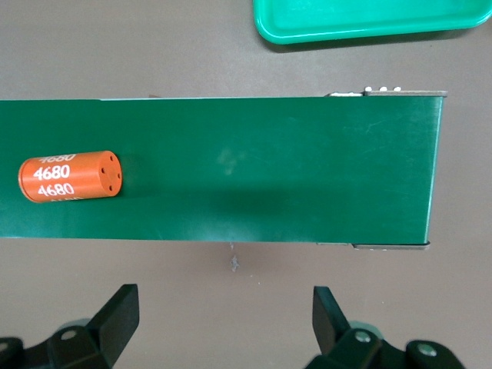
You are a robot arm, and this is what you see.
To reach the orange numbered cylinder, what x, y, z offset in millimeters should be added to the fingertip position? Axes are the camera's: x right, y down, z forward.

(-137, -70, 110)

